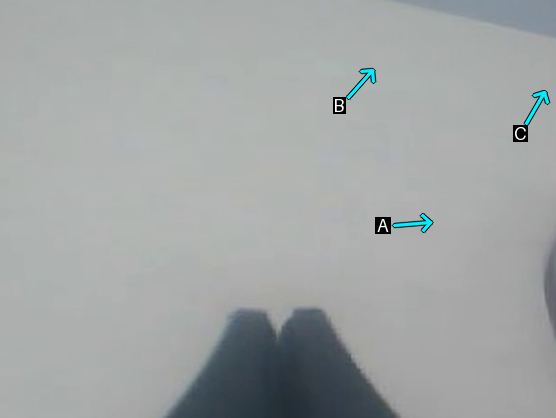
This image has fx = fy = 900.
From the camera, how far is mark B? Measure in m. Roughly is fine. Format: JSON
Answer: {"answer_m": 0.57}
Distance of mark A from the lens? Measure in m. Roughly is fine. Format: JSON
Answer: {"answer_m": 0.45}
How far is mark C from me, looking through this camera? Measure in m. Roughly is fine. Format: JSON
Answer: {"answer_m": 0.59}
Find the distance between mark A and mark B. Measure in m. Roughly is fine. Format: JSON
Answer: {"answer_m": 0.15}
